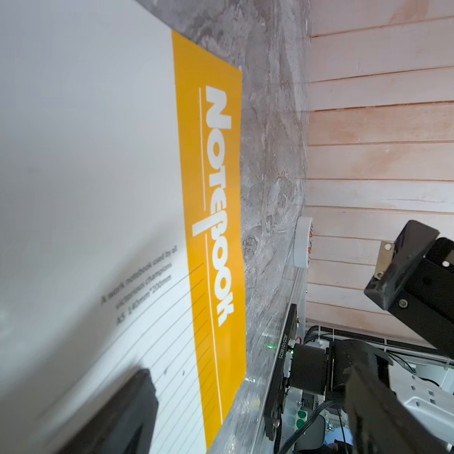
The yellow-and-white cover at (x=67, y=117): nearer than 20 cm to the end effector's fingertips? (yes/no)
yes
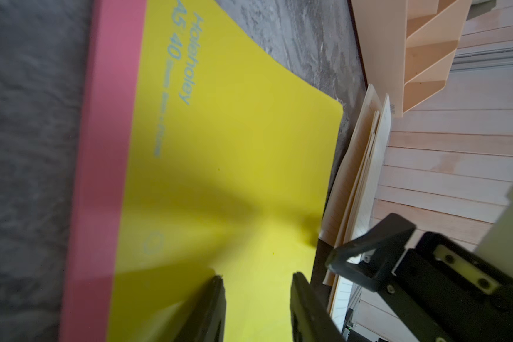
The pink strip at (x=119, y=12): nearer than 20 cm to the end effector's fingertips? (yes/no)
yes
